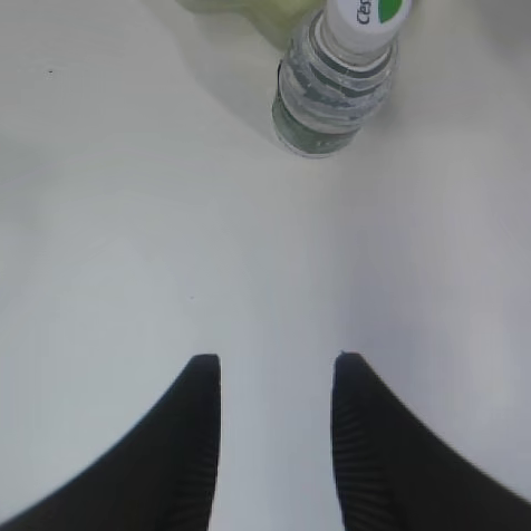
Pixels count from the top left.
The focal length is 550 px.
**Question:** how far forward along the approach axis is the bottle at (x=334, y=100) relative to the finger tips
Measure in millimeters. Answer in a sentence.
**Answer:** The axial distance from the jaws to the bottle at (x=334, y=100) is 186 mm.

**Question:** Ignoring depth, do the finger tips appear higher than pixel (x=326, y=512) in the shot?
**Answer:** Yes.

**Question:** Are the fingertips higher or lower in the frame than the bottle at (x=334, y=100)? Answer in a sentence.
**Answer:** The fingertips are lower in the frame.

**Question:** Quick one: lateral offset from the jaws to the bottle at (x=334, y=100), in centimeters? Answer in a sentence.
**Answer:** The off-center distance of the bottle at (x=334, y=100) from the gripper centerline is 3.0 cm right.

